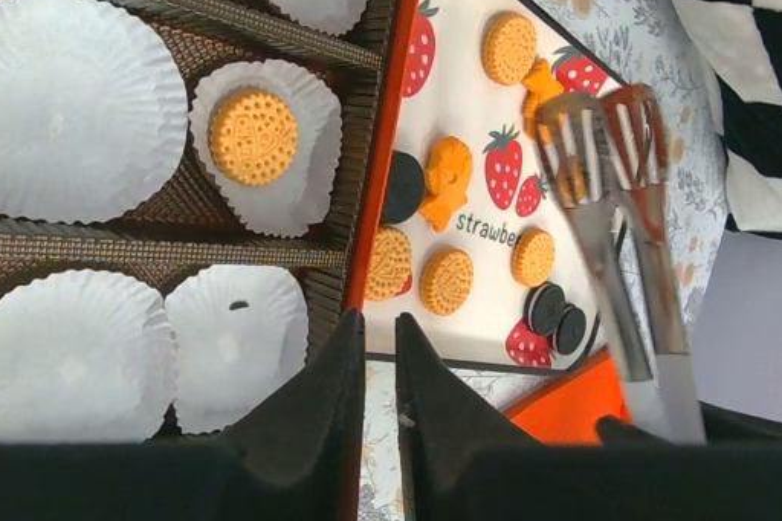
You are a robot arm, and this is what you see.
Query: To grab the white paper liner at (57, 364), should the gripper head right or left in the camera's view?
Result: left
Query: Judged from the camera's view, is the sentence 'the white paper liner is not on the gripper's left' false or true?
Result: false
